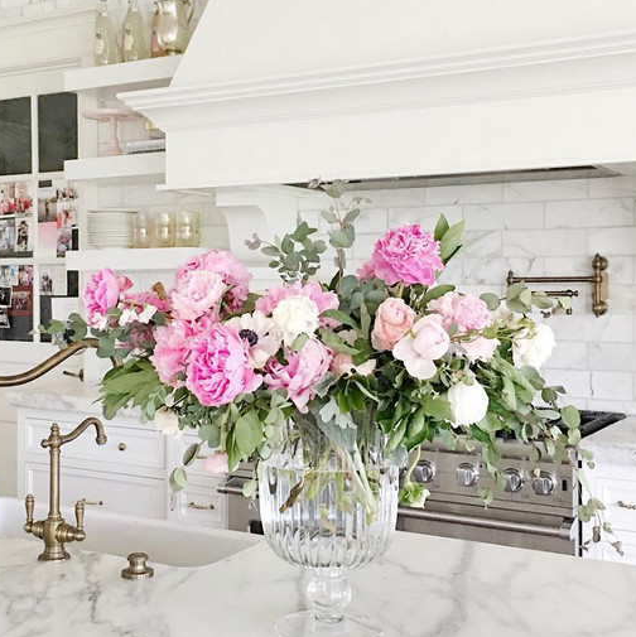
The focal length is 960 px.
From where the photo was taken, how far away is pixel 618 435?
2.73m

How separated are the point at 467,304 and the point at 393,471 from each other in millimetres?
253

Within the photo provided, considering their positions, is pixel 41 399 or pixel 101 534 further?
pixel 41 399

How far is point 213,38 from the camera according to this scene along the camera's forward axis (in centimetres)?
318

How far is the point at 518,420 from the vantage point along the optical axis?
113 centimetres

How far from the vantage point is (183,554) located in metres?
1.74

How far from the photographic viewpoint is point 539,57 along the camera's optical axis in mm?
2601

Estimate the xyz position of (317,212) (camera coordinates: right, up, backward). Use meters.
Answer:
(0.00, 0.41, -3.70)

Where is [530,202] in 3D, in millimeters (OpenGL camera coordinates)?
(739, 404, -3351)

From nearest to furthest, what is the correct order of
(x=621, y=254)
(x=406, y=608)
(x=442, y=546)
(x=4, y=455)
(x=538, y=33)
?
(x=406, y=608)
(x=442, y=546)
(x=538, y=33)
(x=621, y=254)
(x=4, y=455)

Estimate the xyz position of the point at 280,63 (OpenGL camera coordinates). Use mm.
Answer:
(-119, 814, -3039)

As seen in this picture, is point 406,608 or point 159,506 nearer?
point 406,608

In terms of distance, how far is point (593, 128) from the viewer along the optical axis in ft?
8.67

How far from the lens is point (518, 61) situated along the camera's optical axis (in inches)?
103

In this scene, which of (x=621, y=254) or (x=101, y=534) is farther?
(x=621, y=254)

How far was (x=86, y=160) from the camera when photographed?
385cm

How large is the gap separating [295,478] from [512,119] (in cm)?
186

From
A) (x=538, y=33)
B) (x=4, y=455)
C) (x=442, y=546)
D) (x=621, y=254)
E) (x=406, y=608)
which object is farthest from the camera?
(x=4, y=455)

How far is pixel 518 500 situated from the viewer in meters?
2.74

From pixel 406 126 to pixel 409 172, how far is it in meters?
0.14

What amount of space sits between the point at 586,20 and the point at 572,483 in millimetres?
1275

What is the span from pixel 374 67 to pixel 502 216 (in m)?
0.86

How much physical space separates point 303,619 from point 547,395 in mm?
429
